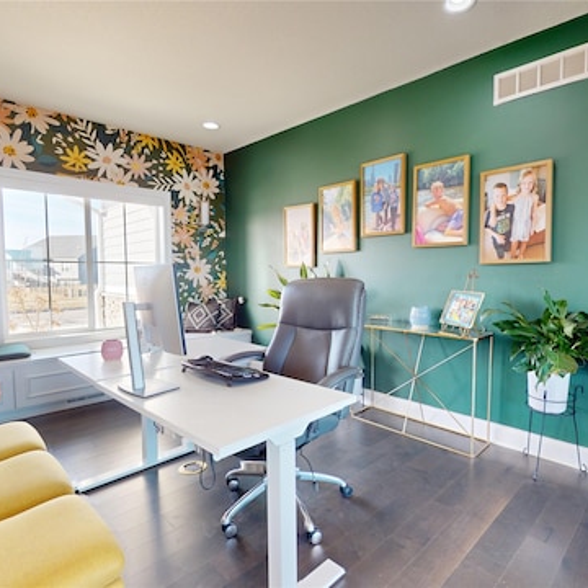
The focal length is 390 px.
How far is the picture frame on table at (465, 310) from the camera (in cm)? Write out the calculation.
Edge pixels: (442, 328), (484, 293)
Actual span ≈ 35.4 cm
Span in the image = sqrt((484 - 442)^2 + (328 - 293)^2) = 55 px
Depth = focal length * actual span / span in the image = 390 * 35.4 / 55 = 251.0 cm
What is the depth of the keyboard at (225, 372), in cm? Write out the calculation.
Edge pixels: (187, 359), (265, 380)
Actual span ≈ 35.5 cm
Span in the image = sqrt((265 - 187)^2 + (380 - 359)^2) = 81 px
Depth = focal length * actual span / span in the image = 390 * 35.5 / 81 = 170.9 cm
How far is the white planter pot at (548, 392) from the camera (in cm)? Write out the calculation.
Edge pixels: (527, 392), (569, 392)
Actual span ≈ 22.7 cm
Span in the image = 569 - 527 = 42 px
Depth = focal length * actual span / span in the image = 390 * 22.7 / 42 = 210.8 cm
